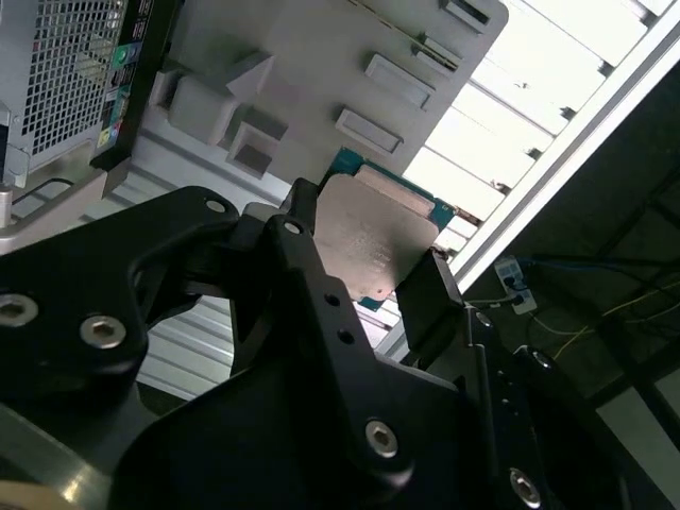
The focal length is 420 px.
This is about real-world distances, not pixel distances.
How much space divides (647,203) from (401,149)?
1218 millimetres

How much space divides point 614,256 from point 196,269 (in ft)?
4.974

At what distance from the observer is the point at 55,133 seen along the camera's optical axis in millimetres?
270

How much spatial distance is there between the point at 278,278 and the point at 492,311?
1.515 m

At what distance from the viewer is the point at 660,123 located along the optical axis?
111.0 cm

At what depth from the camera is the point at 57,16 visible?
8.55 inches

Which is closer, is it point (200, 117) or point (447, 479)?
point (447, 479)

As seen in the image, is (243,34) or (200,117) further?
(243,34)

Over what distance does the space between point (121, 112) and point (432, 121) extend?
0.256m

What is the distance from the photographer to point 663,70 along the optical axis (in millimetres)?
323

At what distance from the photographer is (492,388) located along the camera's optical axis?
0.086 m

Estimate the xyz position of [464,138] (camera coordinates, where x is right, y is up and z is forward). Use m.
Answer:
(0.109, 0.099, 0.363)

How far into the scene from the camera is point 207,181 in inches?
15.70

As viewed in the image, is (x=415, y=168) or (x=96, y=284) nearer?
(x=96, y=284)

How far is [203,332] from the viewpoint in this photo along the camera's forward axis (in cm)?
50.6

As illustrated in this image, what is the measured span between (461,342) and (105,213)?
41.9 centimetres

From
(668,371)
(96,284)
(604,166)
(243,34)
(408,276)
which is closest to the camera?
(96,284)

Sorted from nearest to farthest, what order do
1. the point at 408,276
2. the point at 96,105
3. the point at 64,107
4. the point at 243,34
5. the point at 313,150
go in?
the point at 408,276 → the point at 64,107 → the point at 96,105 → the point at 243,34 → the point at 313,150

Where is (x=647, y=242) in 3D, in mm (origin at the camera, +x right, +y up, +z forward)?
(952, 31, 1280)

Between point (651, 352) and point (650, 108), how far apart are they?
0.928 metres

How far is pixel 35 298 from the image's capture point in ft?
0.197

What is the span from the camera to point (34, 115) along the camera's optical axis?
0.782 feet

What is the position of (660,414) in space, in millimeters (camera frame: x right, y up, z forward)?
(908, -457, 1173)
